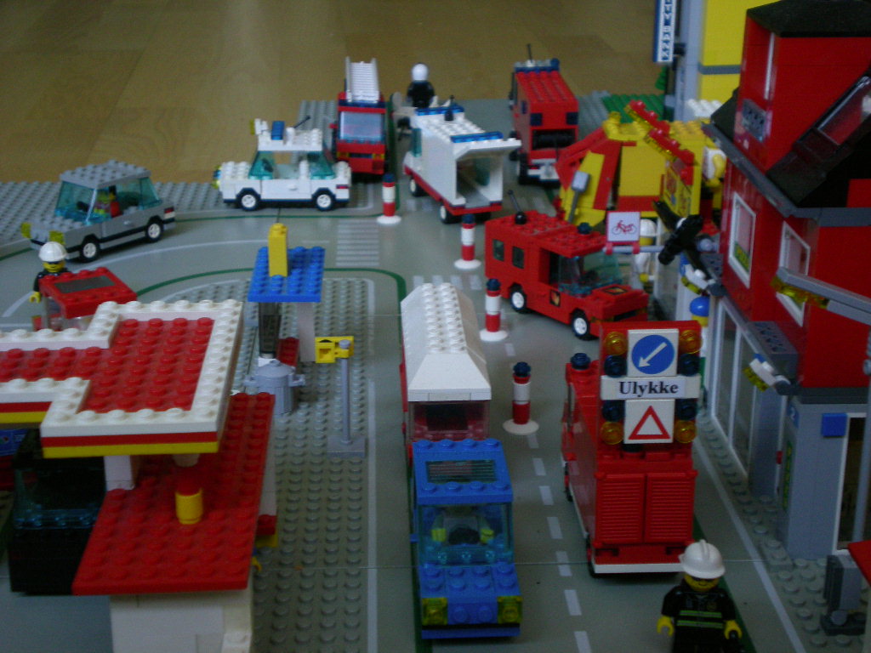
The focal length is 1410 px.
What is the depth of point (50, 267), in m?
0.718
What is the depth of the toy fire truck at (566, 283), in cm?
73.6
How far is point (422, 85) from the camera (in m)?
1.153
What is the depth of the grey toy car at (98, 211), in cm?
83.8
